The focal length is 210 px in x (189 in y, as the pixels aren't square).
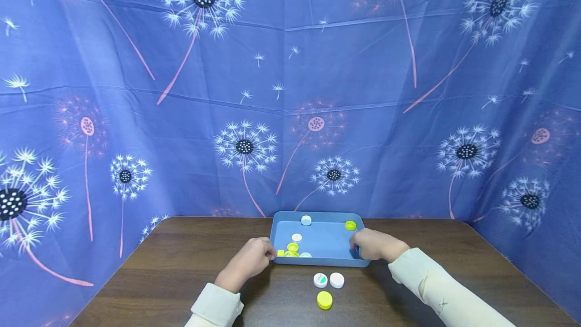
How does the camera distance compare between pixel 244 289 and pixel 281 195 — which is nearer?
pixel 244 289

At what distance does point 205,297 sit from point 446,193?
2.406ft

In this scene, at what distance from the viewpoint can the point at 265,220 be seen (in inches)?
27.70

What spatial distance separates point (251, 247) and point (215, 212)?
306 millimetres

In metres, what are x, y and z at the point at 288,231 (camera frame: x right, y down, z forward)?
(0.011, 0.233, 0.656)

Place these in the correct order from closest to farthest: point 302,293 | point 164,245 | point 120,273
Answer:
point 302,293 < point 120,273 < point 164,245

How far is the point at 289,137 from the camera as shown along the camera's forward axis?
22.63 inches

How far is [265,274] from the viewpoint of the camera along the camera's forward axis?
52.4 centimetres

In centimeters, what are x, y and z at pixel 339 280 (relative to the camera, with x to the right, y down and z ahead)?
(12.6, 30.1, 49.1)

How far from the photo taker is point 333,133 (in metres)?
0.566

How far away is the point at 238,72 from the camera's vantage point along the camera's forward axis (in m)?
0.509

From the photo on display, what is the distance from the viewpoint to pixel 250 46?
480 mm

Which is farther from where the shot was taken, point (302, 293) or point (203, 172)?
point (203, 172)

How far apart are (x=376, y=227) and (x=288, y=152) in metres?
0.379

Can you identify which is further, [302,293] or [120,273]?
[120,273]

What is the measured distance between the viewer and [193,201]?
69.6cm

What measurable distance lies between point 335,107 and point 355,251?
16.83 inches

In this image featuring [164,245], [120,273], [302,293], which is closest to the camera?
[302,293]

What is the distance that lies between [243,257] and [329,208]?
0.345 m

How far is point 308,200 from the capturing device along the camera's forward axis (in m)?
0.685

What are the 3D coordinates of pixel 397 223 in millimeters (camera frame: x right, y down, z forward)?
(361, 211, 675)

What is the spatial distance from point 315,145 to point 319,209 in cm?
24.8

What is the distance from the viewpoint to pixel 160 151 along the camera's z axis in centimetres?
61.7
